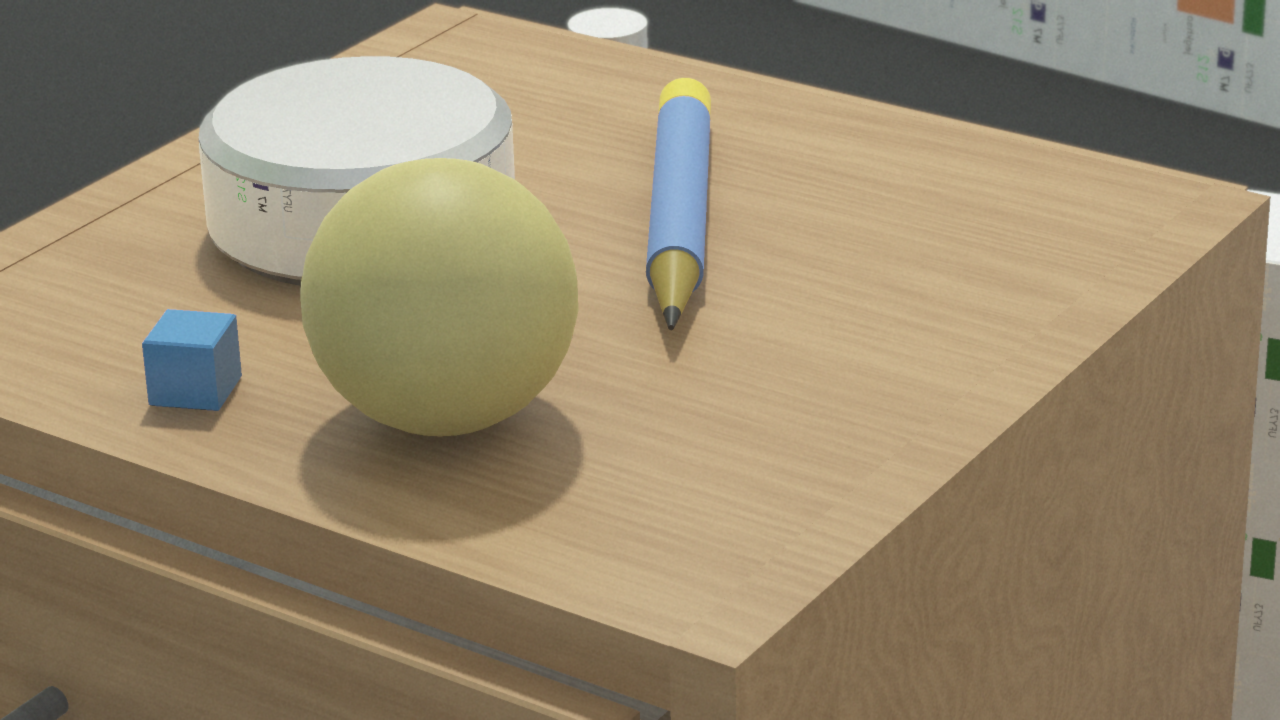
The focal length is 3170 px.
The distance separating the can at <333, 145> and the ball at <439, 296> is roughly 123 millimetres.
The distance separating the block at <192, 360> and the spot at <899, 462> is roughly 175 millimetres.
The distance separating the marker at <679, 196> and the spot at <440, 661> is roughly 186 millimetres.
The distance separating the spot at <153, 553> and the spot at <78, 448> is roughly 34 millimetres.
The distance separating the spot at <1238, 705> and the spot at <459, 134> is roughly 430 millimetres.
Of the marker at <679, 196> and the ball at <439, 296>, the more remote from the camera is the marker.
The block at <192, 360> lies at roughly 778 millimetres from the camera.
